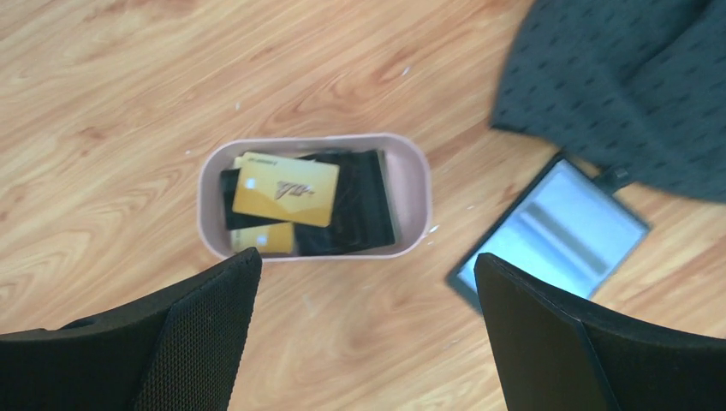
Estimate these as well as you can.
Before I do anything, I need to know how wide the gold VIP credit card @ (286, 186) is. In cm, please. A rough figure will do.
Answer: 5 centimetres
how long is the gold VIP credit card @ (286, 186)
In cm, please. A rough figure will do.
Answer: 9 centimetres
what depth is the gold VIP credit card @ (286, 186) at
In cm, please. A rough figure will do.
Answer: 32 centimetres
